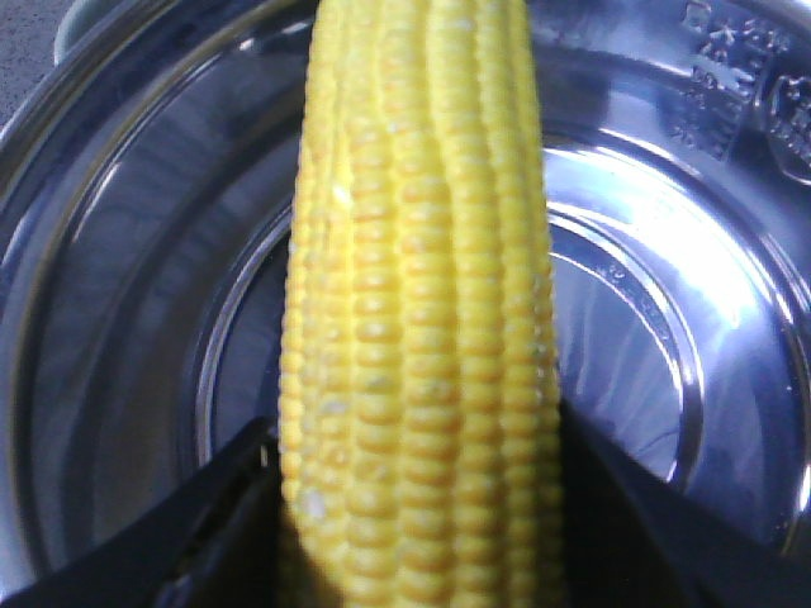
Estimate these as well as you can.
At which pixel can you see a yellow corn, and how far away, in millimetres? -> (x=420, y=290), 88 millimeters
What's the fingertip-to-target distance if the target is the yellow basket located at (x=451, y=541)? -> I can't answer that: there isn't a yellow basket in the photo.
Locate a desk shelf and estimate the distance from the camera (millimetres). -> No desk shelf in view, so I can't say.
